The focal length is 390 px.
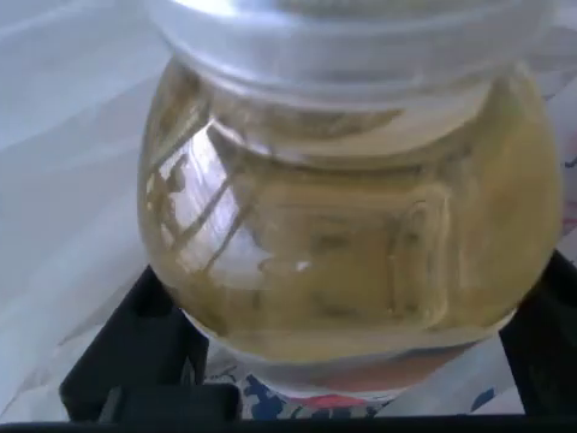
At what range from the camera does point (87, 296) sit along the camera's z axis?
17.1cm

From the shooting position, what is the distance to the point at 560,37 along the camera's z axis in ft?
0.671

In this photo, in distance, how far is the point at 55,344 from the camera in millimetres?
166

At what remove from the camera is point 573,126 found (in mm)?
196

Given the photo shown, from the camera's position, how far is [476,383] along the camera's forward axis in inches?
5.63

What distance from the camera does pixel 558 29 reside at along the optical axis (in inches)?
8.06

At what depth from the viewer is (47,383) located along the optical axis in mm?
162

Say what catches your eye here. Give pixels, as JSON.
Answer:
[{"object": "bottle", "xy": [345, 217]}]

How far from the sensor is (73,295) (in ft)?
0.558

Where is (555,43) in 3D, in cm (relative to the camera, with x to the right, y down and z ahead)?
(14.7, -9.5, 20.6)
